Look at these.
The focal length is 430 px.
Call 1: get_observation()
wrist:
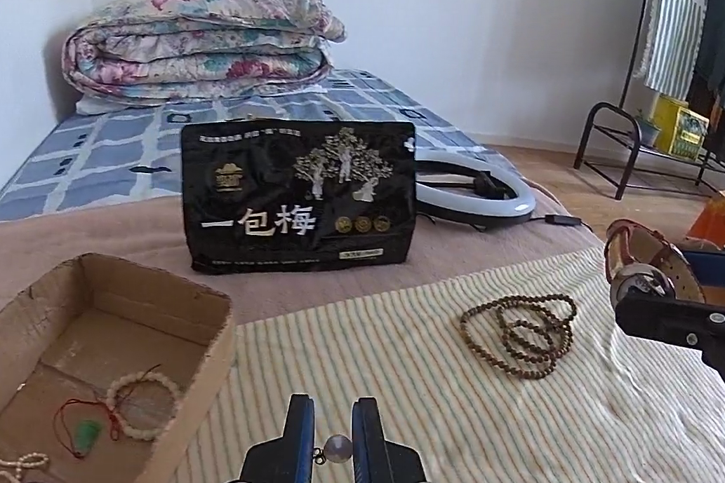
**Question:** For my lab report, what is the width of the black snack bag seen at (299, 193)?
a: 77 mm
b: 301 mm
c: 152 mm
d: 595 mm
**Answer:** c

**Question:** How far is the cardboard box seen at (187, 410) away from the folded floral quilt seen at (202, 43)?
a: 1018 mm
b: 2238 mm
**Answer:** a

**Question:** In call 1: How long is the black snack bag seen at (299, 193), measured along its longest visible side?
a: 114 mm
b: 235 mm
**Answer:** b

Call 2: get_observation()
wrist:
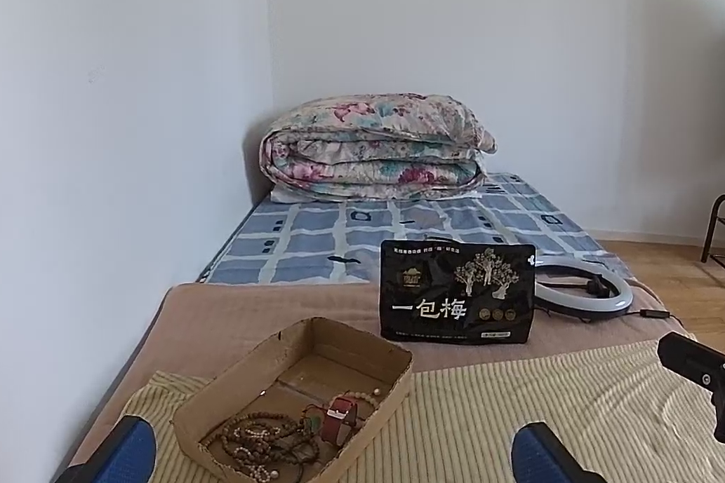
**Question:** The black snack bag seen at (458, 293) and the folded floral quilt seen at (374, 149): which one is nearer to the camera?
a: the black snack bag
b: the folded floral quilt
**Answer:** a

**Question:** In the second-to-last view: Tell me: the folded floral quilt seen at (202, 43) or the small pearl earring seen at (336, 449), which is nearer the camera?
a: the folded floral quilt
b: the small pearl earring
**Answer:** b

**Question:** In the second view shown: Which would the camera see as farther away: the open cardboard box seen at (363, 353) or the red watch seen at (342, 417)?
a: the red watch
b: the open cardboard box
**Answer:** b

